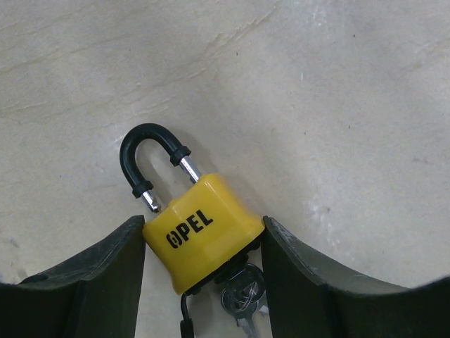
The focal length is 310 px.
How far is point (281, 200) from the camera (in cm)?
15.3
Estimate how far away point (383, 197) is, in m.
0.146
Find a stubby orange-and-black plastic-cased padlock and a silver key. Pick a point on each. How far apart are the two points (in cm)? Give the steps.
Stubby orange-and-black plastic-cased padlock: at (202, 234), depth ≈ 12.7 cm
Silver key: at (241, 313), depth ≈ 14.9 cm
Difference across the image ≈ 4.7 cm
Depth difference = 14.9 - 12.7 = 2.2 cm
Distance = √(difference across the image² + depth difference²) = √(4.7² + 2.2²) = 5.2 cm
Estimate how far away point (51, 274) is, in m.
0.078
